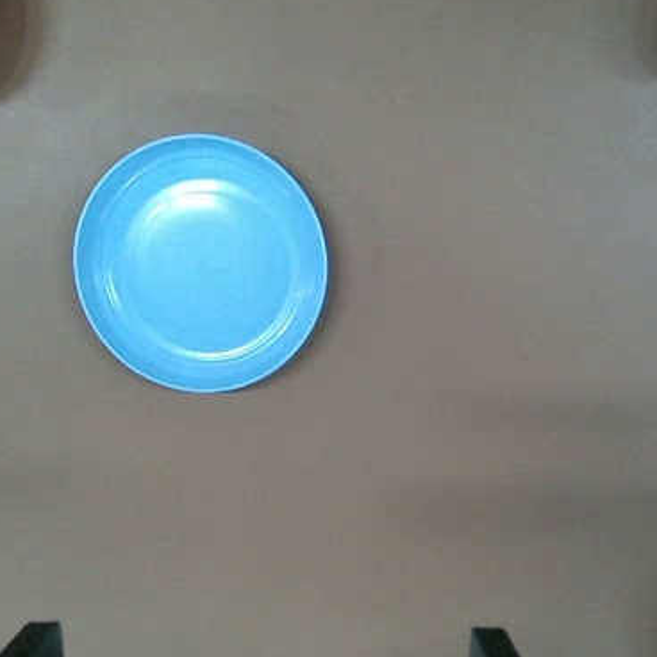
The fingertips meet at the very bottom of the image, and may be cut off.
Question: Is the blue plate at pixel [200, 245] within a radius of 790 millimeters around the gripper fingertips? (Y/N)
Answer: Y.

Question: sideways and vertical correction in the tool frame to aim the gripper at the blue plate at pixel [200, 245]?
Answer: 79 millimeters to the left, then 131 millimeters up.

